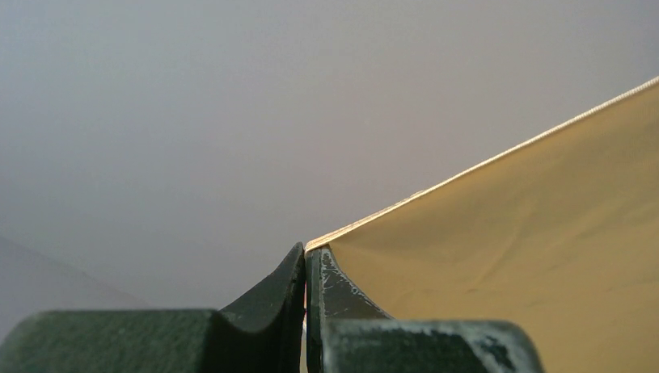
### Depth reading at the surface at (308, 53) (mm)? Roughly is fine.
427

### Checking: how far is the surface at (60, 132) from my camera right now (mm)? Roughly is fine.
427

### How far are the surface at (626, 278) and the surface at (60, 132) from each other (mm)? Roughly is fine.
563

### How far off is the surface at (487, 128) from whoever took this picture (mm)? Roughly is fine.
543

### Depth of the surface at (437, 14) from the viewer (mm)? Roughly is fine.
429

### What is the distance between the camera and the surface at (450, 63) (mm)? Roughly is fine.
468

